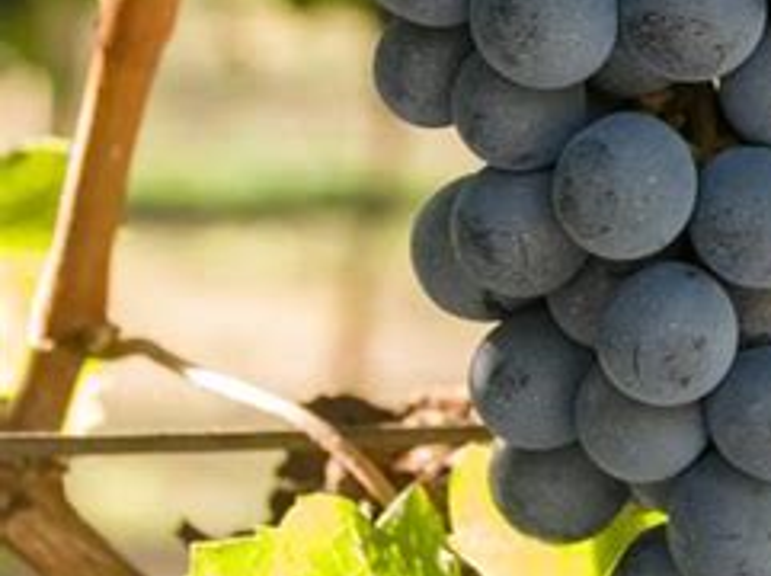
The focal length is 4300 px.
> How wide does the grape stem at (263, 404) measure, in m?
Somewhere near 0.003 metres.
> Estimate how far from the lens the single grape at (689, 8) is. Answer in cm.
I'd say 41.7 centimetres.
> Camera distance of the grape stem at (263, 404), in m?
Somewhere near 0.493 metres.
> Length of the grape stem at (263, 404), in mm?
Approximately 36 millimetres.
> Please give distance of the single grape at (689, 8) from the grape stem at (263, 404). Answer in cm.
Estimated: 10.3 centimetres.
